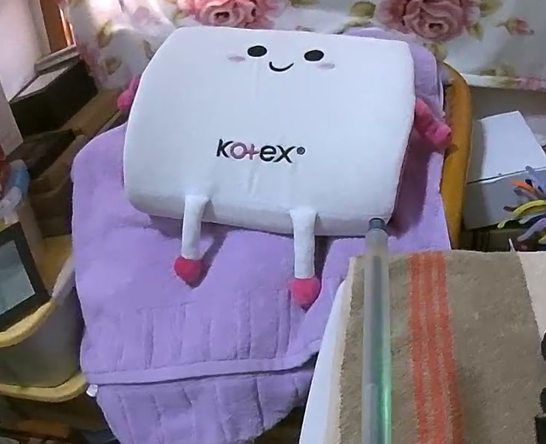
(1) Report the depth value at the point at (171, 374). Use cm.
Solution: That's 54 cm.
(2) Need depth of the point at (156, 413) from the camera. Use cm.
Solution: The camera is 56 cm from the point at (156, 413).
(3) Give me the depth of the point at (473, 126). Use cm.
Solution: It's about 78 cm away.
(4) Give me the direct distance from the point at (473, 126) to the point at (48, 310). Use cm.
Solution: They're about 78 cm apart.
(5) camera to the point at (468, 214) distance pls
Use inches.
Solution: It's roughly 26 in from the lens.
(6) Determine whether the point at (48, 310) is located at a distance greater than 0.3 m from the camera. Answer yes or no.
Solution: yes
